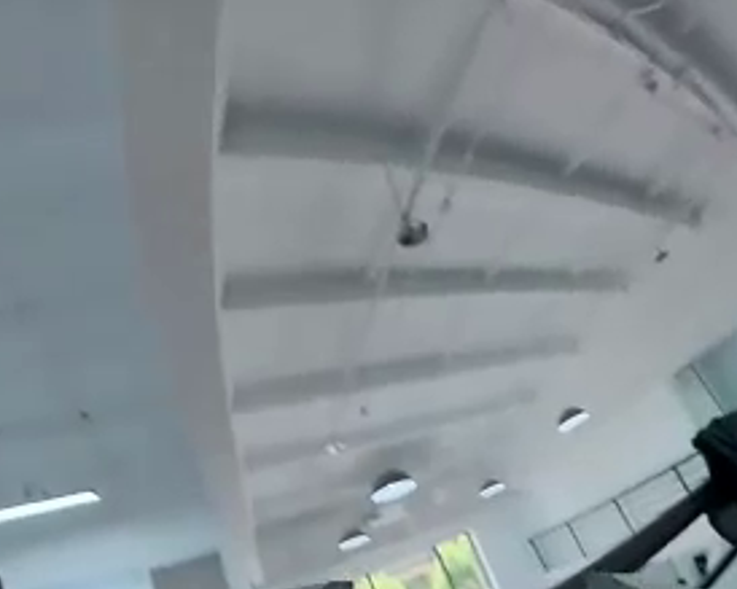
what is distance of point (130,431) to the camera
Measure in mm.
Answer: Measured from the camera, point (130,431) is 4426 millimetres away.
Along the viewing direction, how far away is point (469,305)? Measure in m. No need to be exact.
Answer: In camera coordinates, point (469,305) has a depth of 4.83 metres.
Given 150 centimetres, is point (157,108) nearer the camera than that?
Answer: yes
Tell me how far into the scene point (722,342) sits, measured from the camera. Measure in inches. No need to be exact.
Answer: The distance between the lens and point (722,342) is 214 inches.
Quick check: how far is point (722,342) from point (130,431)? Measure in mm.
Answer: The estimated distance from point (130,431) to point (722,342) is 9021 millimetres.
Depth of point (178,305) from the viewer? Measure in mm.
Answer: Seen from the camera, point (178,305) lies at a depth of 1336 millimetres.
